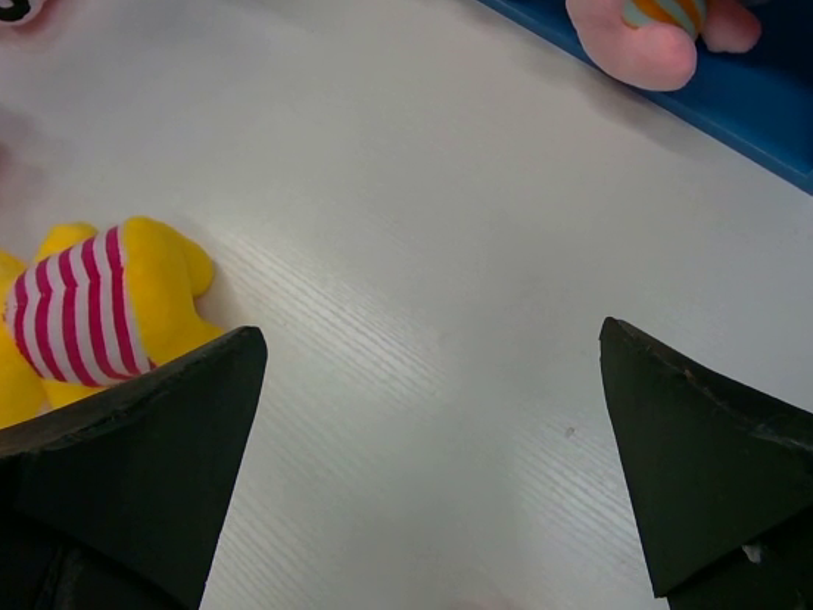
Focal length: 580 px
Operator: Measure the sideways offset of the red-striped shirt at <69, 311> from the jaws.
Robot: 7.0 inches to the left
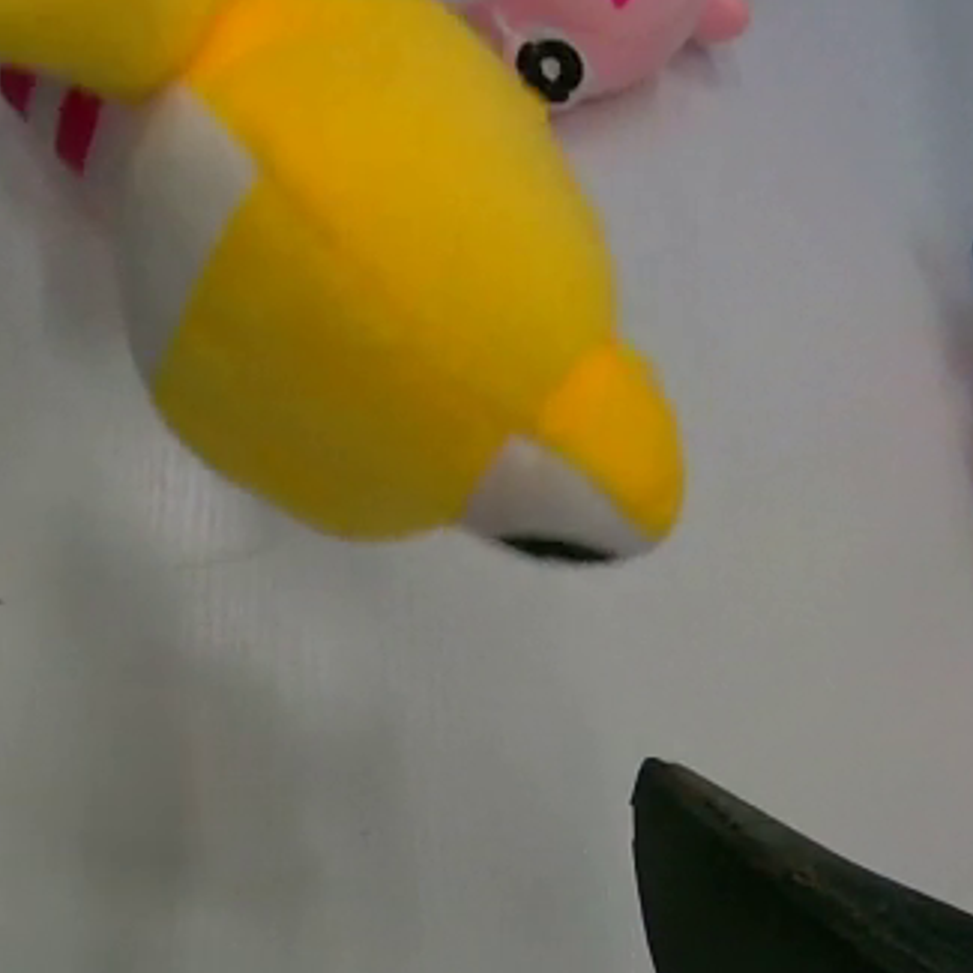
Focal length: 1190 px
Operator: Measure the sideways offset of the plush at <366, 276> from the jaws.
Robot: 0.4 inches to the right
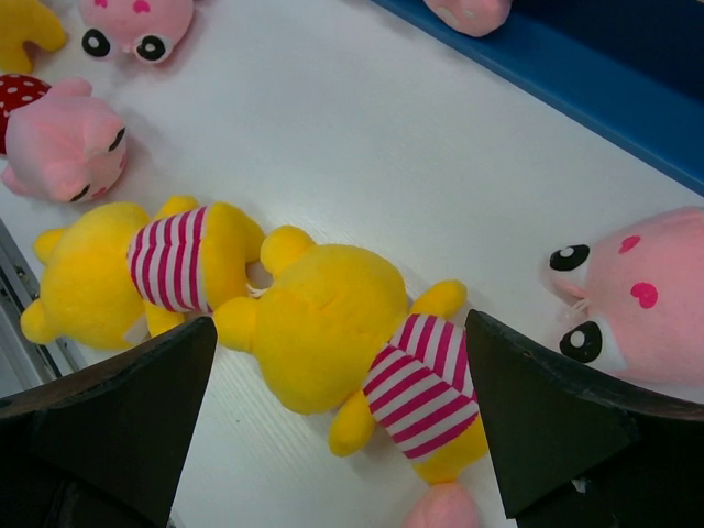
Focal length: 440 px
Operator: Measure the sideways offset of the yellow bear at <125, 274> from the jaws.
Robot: 6.4 inches to the left
